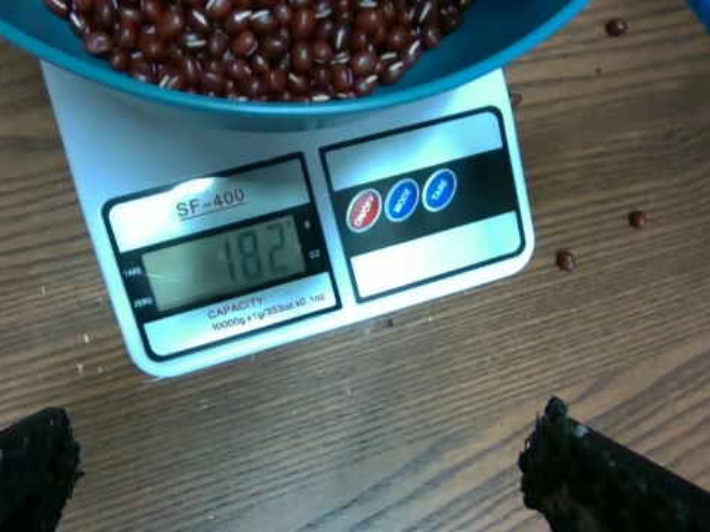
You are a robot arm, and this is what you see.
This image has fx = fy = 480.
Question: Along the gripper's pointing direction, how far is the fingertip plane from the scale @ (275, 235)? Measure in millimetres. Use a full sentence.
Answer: The along-axis distance from the fingertips to the scale @ (275, 235) works out to 81mm.

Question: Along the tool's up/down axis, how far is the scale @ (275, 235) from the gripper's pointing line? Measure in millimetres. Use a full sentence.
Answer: For the arm to point straight at the scale @ (275, 235), its up/down shift in the gripper's own frame is 10mm up.

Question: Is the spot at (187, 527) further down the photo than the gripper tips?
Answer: Yes.

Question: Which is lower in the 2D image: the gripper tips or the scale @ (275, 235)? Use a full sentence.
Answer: The gripper tips are lower in the 2D image.

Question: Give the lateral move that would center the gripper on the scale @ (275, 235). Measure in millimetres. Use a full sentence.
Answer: The lateral shift required before the jaws line up with the scale @ (275, 235) is 12mm left.

